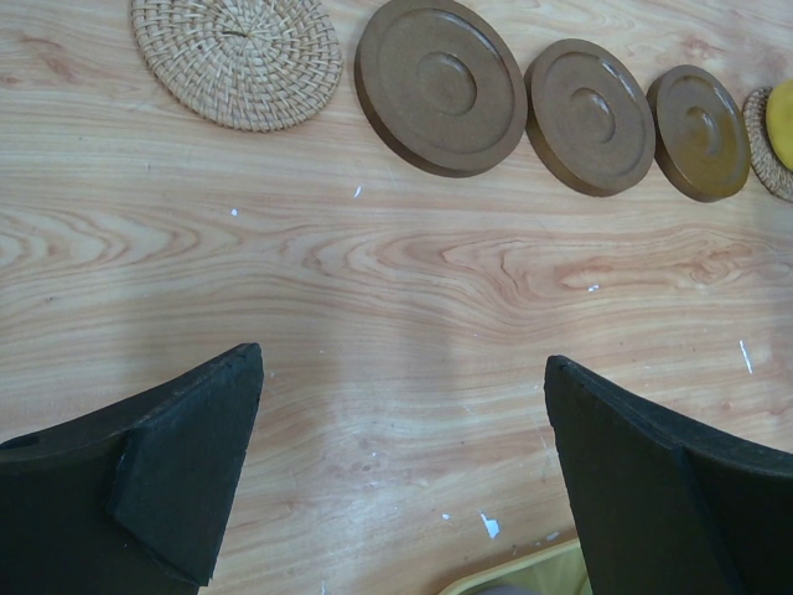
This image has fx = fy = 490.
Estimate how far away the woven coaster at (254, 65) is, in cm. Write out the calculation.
Physical size ≈ 9.4 cm
Edge pixels: (148, 65), (341, 65)
Size in pixels = 341 - 148 = 193 px
Distance from the camera = focal length × physical size / size in pixels = 490 × 9.4 / 193 = 23.9 cm
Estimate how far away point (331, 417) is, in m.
0.232
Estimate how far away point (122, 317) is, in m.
0.202
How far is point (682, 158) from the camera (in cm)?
35.6
